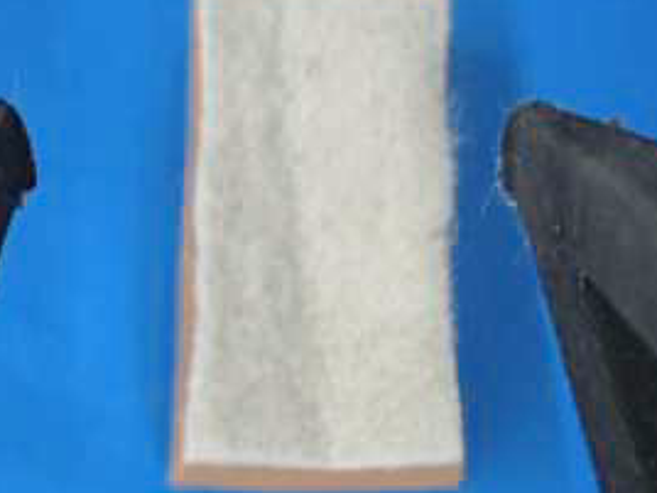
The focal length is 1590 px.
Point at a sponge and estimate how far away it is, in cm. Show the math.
Pixel: (315, 342)
Edge pixels: (182, 230), (449, 230)
Apparent size = 449 - 182 = 267 px
Real size ≈ 5.5 cm
Distance from the camera = focal length × real size / apparent size = 1590 × 5.5 / 267 = 32.8 cm
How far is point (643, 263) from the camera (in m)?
0.114
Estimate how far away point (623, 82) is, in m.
0.369
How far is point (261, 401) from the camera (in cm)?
31.0
